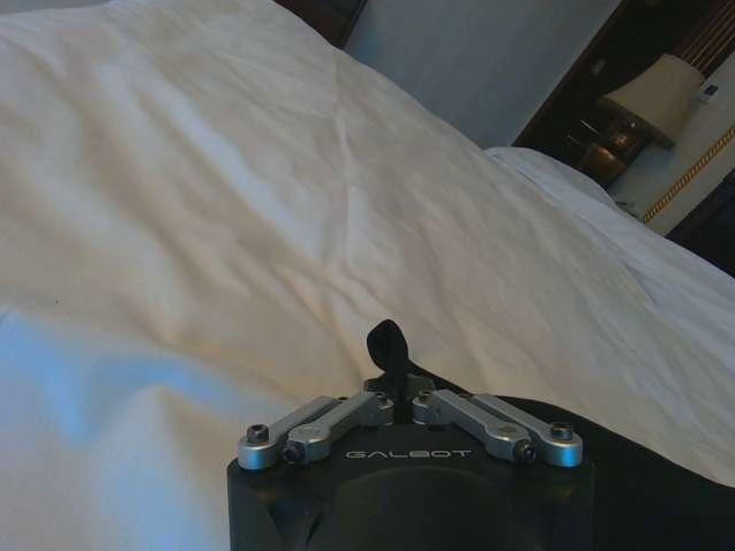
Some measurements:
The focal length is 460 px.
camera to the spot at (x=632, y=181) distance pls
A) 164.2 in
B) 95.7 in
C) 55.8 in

B) 95.7 in

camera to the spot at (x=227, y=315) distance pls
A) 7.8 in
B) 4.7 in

A) 7.8 in

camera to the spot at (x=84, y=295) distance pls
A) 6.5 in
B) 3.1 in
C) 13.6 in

A) 6.5 in

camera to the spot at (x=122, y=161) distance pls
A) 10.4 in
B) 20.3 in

A) 10.4 in

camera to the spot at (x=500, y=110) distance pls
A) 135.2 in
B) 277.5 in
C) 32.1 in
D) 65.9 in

A) 135.2 in

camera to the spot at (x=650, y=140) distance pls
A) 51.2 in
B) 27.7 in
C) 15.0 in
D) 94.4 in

D) 94.4 in

